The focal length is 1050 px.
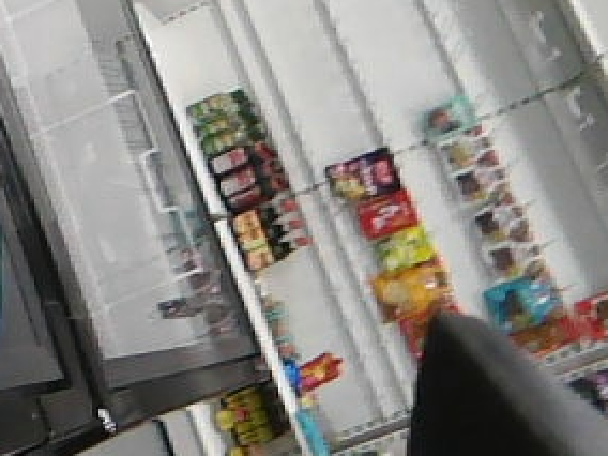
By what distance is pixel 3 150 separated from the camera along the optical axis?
0.959 meters

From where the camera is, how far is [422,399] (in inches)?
4.82

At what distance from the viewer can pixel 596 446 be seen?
0.318 feet

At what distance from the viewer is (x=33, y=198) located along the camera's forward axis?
0.978 m

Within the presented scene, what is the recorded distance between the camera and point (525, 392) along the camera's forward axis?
105 millimetres

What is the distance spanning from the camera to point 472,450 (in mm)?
109

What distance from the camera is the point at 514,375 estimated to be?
0.354ft

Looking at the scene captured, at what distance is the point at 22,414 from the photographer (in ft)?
2.644

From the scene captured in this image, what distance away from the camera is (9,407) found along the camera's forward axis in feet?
2.581
